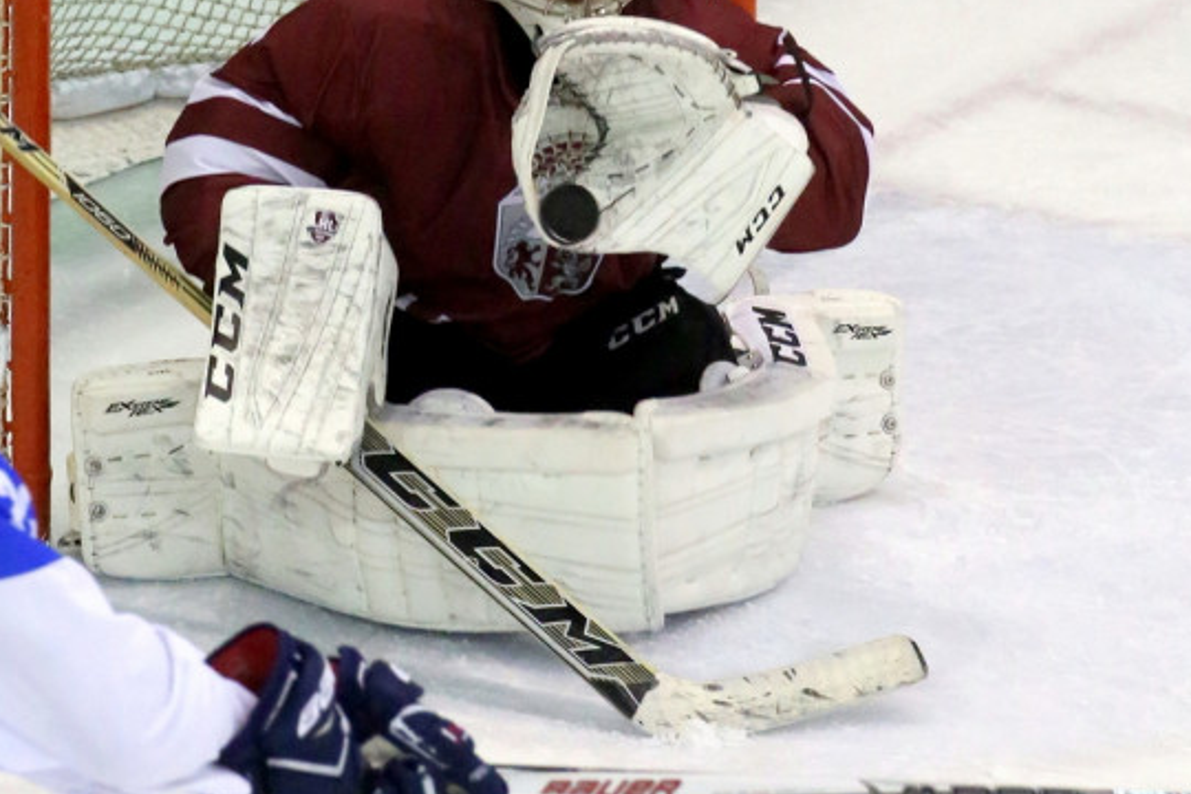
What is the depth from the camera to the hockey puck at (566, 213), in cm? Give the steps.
Edge pixels: (567, 181), (567, 245)
Real size across the view ≈ 7.9 cm
Size in pixels = 245 − 181 = 64 px
Focal length ≈ 15580 px
Depth = focal length × real size / size in pixels = 15580 × 7.9 / 64 = 1923.2 cm
